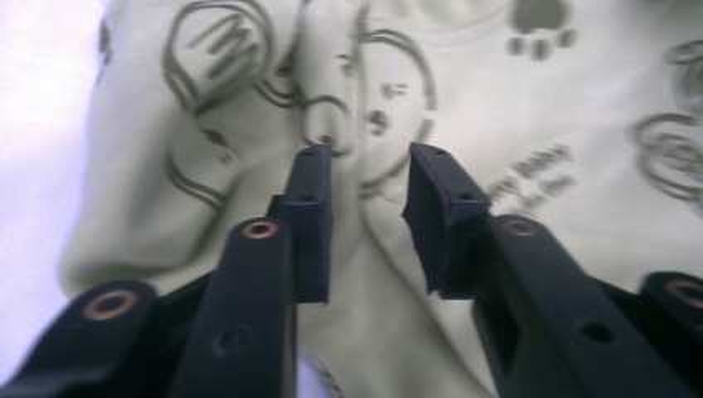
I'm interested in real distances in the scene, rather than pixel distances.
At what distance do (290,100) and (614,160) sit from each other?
0.424ft

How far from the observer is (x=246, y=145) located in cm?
12.1

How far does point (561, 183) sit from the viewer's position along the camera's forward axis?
13.6 centimetres

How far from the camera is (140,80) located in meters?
0.100

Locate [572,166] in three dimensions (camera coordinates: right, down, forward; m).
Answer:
(0.086, -0.013, 0.139)

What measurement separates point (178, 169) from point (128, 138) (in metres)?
0.016

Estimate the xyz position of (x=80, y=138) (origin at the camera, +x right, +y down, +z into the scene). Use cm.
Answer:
(-9.3, -2.1, 12.2)

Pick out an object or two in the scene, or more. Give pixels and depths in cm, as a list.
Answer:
- T-shirt (249,166): 11.6 cm

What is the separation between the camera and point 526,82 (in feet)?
0.474

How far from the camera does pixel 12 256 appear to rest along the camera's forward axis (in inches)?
4.40

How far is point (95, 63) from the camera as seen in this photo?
127mm

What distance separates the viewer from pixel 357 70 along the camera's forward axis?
0.133 meters

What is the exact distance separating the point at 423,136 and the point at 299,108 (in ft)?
0.150

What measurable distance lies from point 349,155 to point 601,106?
4.28 inches

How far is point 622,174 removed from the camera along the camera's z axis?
14.2 cm

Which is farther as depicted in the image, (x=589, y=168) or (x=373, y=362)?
(x=589, y=168)

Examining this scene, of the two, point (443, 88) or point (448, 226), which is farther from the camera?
point (443, 88)

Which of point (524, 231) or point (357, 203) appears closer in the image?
point (524, 231)
